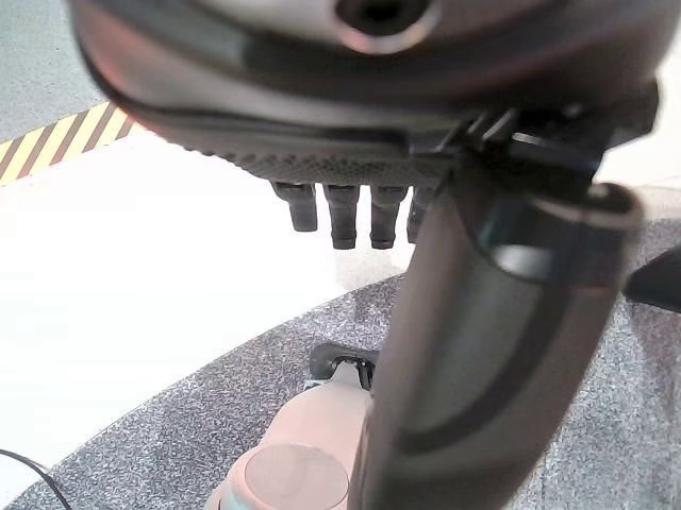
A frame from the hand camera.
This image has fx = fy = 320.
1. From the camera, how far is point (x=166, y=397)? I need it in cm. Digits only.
49.2
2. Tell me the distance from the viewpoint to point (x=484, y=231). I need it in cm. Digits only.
6.7
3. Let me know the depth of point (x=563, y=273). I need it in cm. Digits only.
7.6
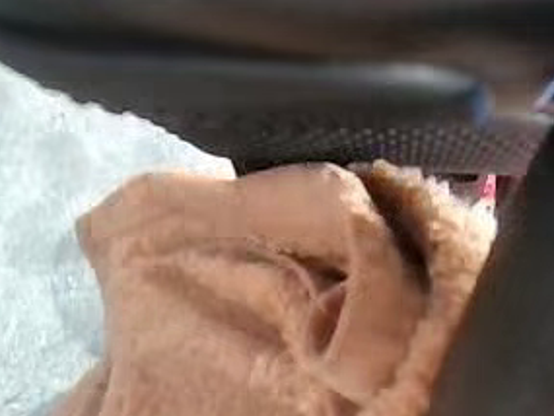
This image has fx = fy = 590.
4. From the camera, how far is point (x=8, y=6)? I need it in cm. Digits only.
7.5
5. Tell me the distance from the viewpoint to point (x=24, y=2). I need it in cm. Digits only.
7.3
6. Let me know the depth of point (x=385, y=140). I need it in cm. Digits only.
8.4
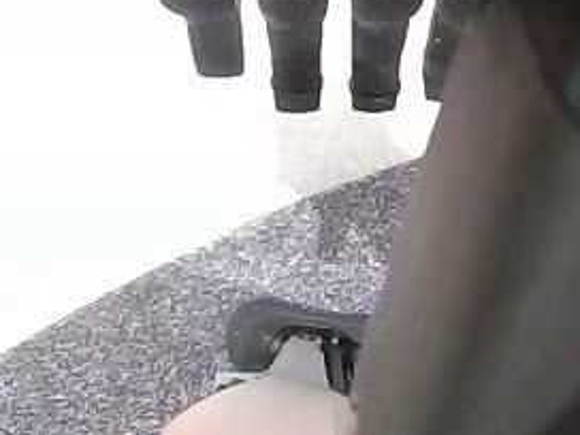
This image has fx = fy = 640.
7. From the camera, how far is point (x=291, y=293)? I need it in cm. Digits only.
52.4
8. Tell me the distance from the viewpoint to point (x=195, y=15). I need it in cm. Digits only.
17.5
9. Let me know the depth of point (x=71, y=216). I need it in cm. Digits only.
52.9
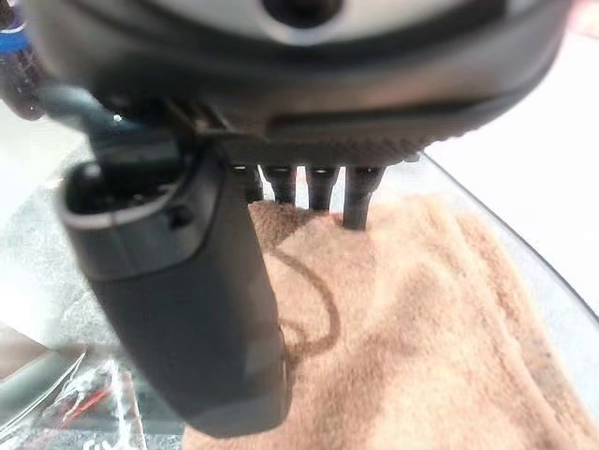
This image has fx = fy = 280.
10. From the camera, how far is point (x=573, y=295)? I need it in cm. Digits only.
19.3
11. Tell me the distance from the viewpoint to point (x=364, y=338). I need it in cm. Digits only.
14.4
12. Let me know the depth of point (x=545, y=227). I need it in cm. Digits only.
23.7
